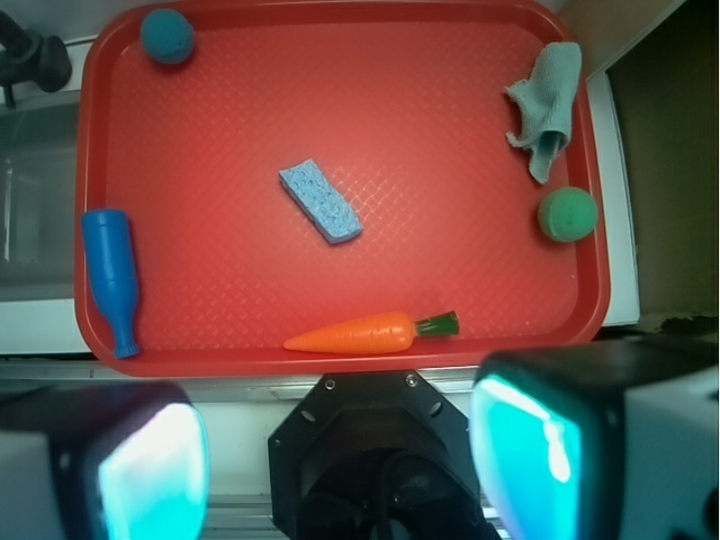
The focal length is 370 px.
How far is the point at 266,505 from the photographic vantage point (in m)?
0.27

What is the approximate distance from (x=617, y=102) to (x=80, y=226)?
45.5 cm

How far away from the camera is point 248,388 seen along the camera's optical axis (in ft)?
0.92

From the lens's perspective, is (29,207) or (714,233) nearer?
(714,233)

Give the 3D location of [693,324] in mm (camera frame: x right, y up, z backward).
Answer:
(258, -36, -247)

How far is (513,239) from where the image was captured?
29.2 cm

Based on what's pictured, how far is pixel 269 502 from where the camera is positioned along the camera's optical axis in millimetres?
273

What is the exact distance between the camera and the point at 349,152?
0.965 ft

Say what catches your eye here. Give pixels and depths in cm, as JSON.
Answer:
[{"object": "green ball", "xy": [566, 214], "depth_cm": 26.6}, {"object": "red tray", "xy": [336, 66], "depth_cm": 29.9}, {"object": "cloth", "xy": [548, 102], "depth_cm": 27.0}]

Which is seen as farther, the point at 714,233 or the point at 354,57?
the point at 354,57

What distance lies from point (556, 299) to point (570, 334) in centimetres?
3.0

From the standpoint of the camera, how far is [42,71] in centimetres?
27.4

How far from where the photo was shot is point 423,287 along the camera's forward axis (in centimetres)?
28.8

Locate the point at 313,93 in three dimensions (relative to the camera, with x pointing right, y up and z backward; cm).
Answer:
(-2.3, 14.7, -29.7)

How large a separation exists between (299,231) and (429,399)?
0.16 metres

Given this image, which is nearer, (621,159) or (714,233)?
(714,233)

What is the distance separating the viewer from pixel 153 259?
0.28 meters

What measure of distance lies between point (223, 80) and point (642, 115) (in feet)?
1.13
